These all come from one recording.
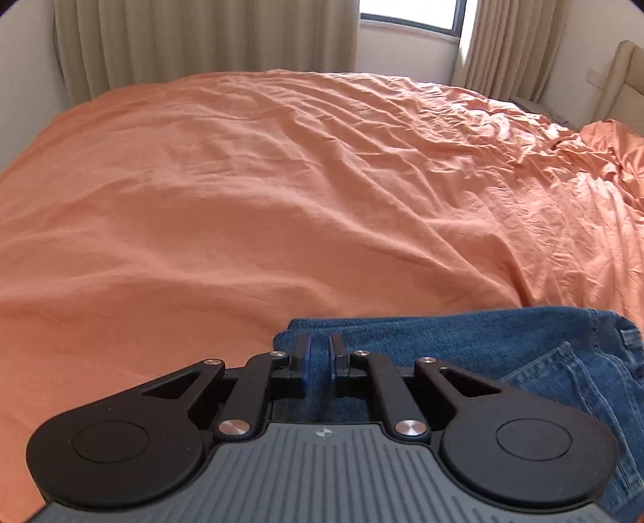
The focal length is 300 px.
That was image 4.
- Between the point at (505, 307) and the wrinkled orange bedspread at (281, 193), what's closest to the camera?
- the point at (505, 307)
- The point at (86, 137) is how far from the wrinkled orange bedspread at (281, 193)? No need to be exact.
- about 44 cm
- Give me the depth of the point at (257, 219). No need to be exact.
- about 27 cm
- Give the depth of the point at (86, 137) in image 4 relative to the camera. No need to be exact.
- about 39 cm
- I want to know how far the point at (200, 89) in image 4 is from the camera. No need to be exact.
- about 54 cm
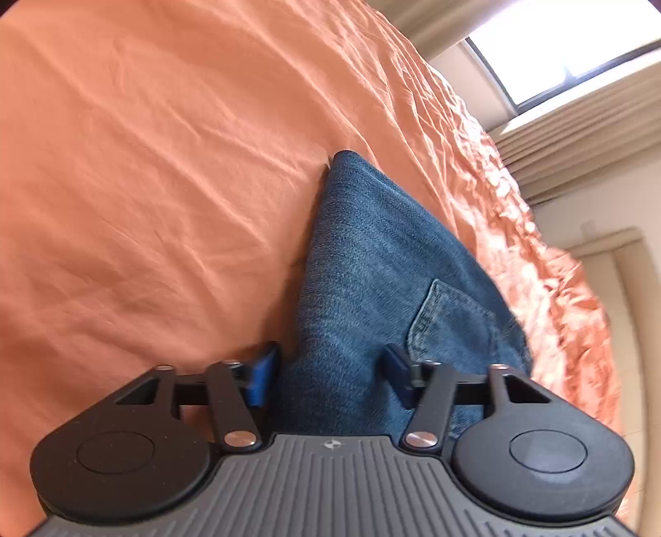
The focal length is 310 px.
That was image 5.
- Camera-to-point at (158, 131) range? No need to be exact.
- about 12 cm
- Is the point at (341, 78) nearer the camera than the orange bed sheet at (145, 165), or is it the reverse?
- the orange bed sheet at (145, 165)
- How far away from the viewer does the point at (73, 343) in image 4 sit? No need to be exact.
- about 17 cm
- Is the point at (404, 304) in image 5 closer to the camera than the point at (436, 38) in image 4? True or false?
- true
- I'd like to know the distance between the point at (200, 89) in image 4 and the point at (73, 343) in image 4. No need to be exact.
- about 59 cm
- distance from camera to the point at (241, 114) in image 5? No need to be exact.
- about 17 cm
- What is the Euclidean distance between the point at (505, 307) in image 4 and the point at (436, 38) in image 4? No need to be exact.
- about 161 cm
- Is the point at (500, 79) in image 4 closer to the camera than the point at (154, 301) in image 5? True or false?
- false
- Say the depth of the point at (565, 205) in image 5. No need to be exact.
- about 158 cm
